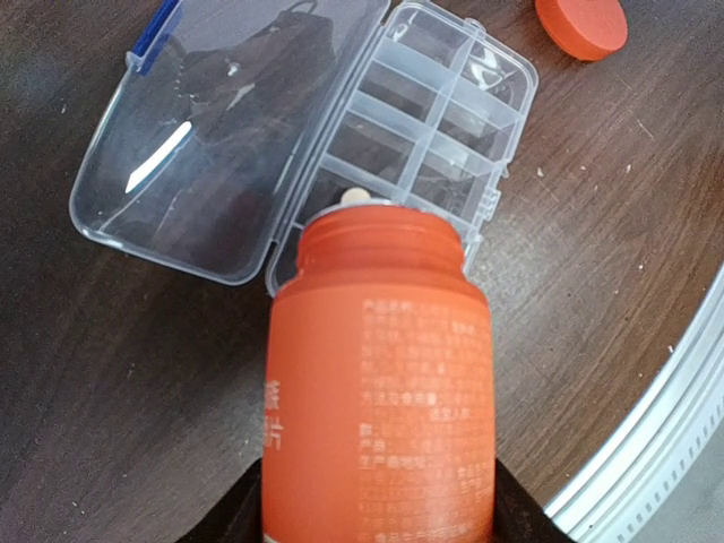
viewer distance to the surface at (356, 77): 12.7 centimetres
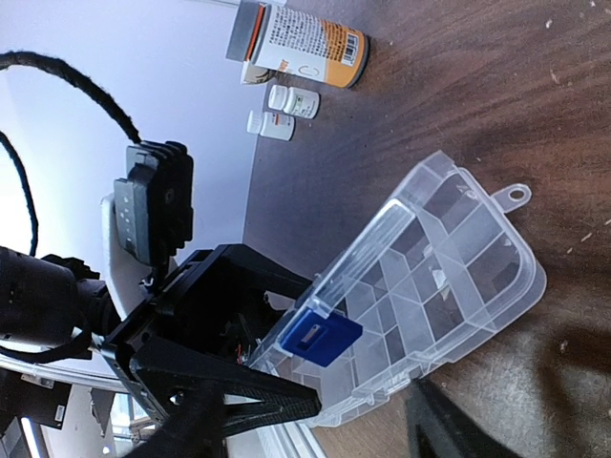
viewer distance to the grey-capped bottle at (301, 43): 21.4 centimetres
